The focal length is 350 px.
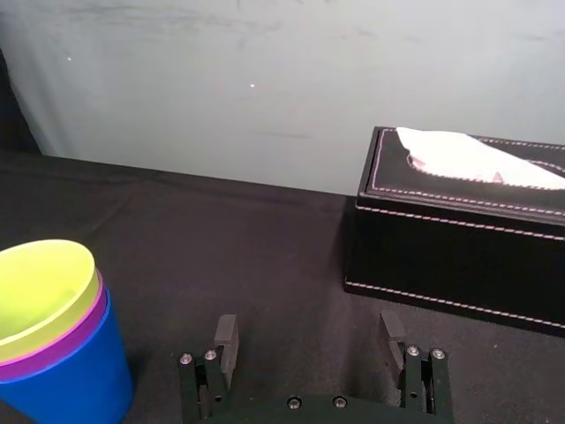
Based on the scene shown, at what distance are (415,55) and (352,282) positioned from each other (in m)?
0.414

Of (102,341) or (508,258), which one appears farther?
(508,258)

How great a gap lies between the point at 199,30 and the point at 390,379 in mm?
610

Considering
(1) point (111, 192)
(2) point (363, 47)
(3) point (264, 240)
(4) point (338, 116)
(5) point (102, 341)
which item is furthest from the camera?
(4) point (338, 116)

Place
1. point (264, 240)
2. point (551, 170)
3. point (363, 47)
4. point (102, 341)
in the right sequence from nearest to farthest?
point (102, 341) < point (551, 170) < point (264, 240) < point (363, 47)

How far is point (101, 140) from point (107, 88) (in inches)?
5.37

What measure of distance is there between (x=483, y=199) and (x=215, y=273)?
0.215m

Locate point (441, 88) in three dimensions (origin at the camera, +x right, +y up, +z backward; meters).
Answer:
(0.244, 0.202, -0.542)

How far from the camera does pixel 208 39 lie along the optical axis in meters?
0.604

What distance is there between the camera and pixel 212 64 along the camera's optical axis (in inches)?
24.69

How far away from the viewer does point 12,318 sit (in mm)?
179

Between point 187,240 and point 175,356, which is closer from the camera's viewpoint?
point 175,356

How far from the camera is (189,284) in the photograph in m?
0.295

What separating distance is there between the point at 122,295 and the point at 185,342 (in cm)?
7.7

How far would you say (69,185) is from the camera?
1.415 ft

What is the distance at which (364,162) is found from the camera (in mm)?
650

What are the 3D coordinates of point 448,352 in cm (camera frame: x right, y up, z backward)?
(11.4, -9.4, -24.0)

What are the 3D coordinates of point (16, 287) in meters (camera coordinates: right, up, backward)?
(-0.140, -0.036, -0.179)

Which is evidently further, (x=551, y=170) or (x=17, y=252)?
(x=551, y=170)

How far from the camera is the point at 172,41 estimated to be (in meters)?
0.625

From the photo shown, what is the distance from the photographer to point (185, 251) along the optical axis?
33.0 cm

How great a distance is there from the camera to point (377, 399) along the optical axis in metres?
0.215

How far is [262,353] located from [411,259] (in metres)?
0.125
